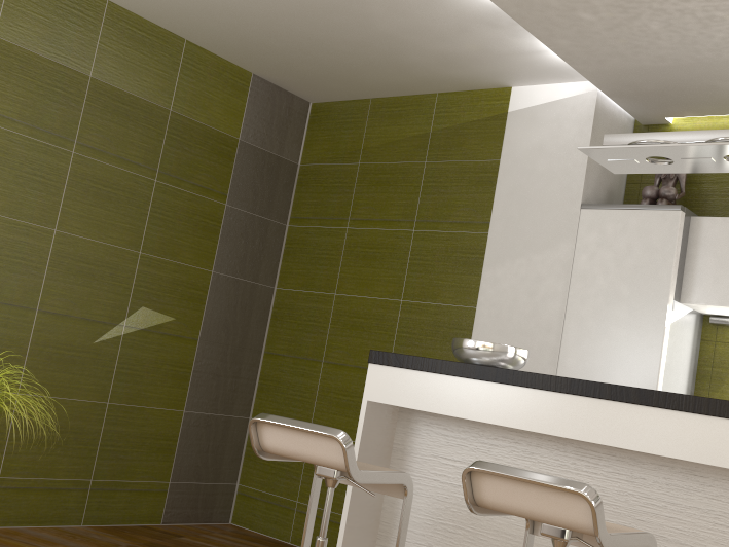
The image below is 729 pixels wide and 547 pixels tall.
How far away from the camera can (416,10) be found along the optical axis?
14.0 ft

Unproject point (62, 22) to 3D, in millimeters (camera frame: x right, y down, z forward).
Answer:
(-1529, -1276, 4718)

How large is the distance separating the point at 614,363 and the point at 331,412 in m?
1.81

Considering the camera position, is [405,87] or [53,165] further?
[405,87]

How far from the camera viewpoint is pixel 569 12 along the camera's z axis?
378 centimetres

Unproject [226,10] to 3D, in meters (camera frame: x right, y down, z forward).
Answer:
(-0.71, -1.35, 4.73)

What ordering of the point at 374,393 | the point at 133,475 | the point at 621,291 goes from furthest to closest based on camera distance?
the point at 133,475, the point at 621,291, the point at 374,393

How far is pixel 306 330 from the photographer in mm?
5677

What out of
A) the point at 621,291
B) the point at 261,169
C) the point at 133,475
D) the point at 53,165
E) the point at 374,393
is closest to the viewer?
the point at 374,393

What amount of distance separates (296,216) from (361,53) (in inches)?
52.7

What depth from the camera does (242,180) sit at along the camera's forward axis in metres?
5.67

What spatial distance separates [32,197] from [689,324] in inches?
131

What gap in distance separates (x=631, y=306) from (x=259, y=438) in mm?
2142

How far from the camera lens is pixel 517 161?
4.92 meters

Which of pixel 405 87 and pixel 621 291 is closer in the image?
pixel 621 291

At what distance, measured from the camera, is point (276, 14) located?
466cm

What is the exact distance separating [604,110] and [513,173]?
581mm

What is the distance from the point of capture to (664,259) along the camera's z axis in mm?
4266

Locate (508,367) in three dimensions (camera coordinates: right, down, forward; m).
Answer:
(0.56, 0.36, 3.49)

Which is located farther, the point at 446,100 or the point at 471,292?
the point at 446,100

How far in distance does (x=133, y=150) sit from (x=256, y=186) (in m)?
0.91

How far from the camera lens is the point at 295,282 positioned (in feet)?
19.1

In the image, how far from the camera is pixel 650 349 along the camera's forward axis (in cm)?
423
